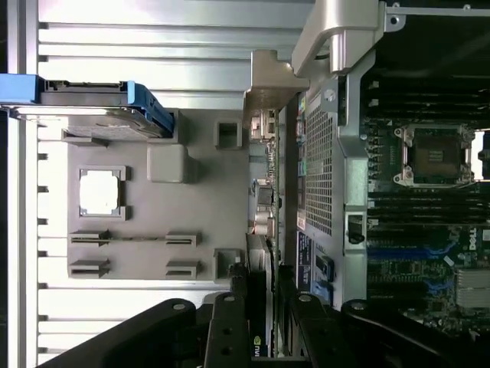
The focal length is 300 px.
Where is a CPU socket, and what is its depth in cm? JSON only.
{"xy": [436, 151], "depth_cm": 35.6}
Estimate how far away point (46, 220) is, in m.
0.377
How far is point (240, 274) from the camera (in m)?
0.138
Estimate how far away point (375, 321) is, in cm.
9.3
